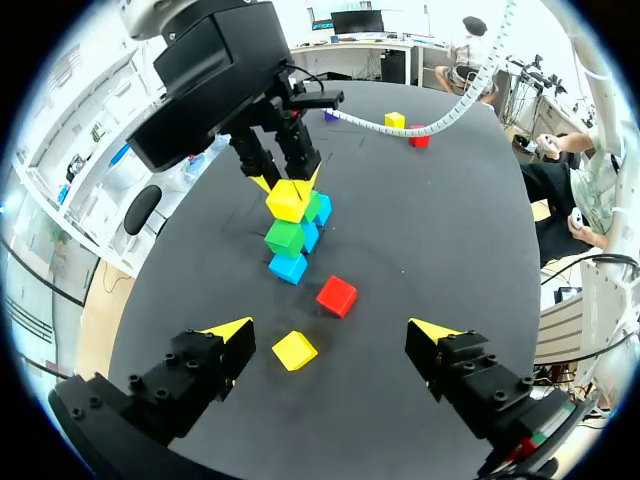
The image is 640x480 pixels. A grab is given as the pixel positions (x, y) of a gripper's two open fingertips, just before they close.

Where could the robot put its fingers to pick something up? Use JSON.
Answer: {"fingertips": [[280, 365], [317, 336]]}

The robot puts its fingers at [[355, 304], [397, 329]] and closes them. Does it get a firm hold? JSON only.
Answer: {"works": false, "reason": "finger_hits_object"}

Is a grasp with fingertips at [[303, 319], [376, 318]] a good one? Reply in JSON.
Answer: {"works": false, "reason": "slips"}

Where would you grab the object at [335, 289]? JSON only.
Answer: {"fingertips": [[318, 288], [359, 312]]}

